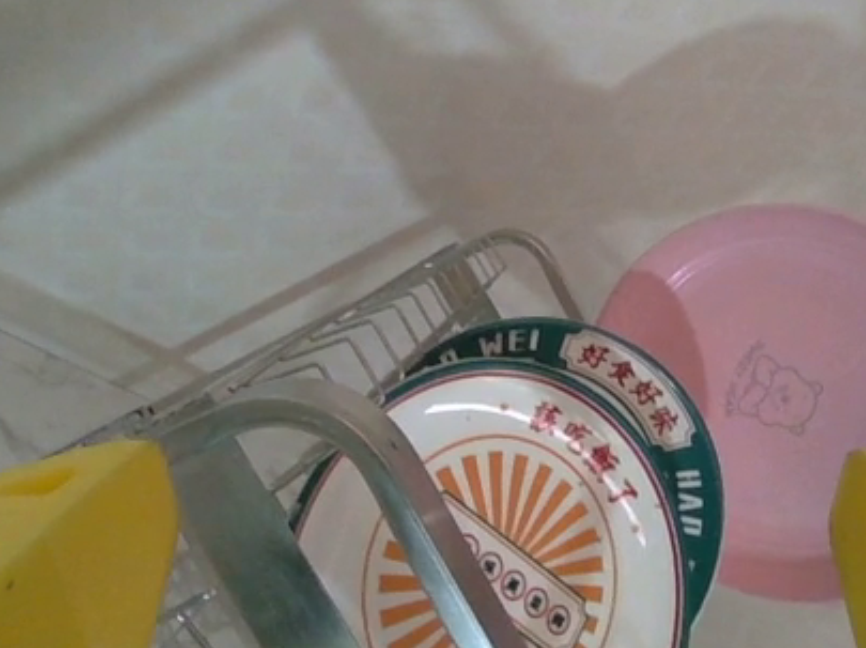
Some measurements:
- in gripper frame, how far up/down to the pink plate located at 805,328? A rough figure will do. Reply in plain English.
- The gripper should go 18 centimeters down.
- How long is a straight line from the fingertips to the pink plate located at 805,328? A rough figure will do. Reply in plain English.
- My estimate: 36 centimeters.
